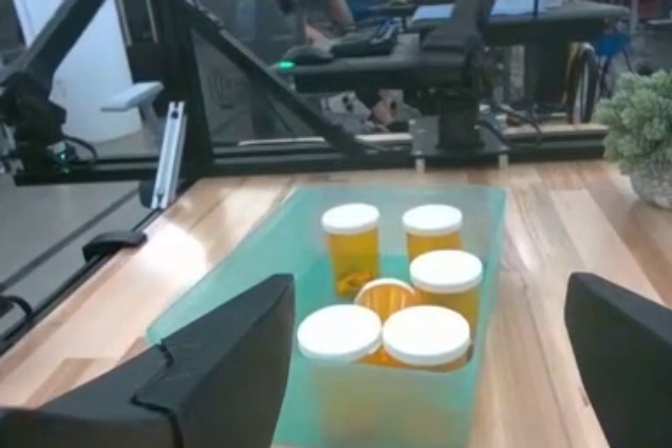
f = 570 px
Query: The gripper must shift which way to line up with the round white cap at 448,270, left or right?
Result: right
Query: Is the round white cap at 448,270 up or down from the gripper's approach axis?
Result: down
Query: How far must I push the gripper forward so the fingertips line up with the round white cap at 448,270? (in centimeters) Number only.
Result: 21.6
